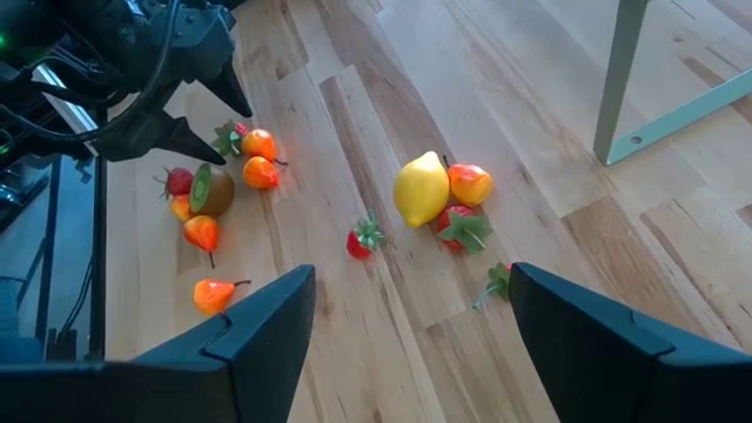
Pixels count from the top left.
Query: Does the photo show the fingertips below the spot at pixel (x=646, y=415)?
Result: no
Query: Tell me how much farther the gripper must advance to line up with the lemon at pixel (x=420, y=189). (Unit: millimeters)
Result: around 174 mm
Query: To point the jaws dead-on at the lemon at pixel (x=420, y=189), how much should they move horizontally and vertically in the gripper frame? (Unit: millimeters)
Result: 16 mm right, 29 mm down
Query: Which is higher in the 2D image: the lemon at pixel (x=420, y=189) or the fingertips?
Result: the lemon at pixel (x=420, y=189)
